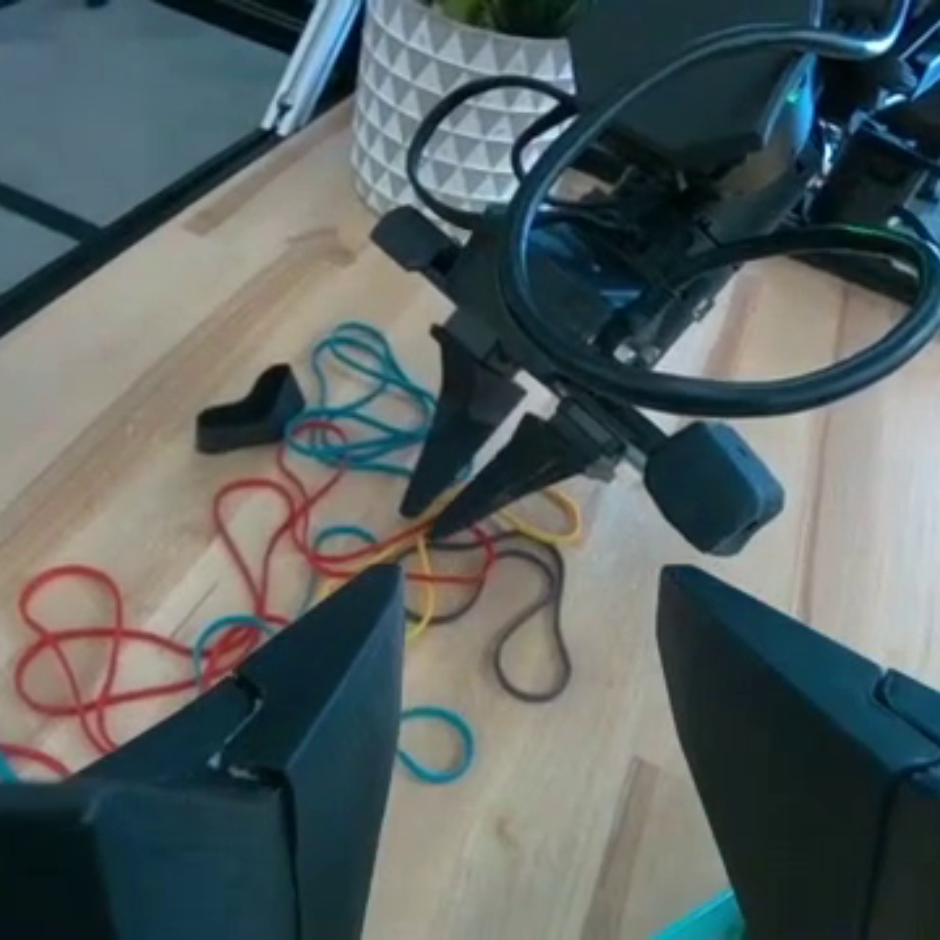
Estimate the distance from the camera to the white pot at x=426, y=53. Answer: Approx. 427 millimetres
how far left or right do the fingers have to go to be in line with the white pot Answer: 34 millimetres to the left
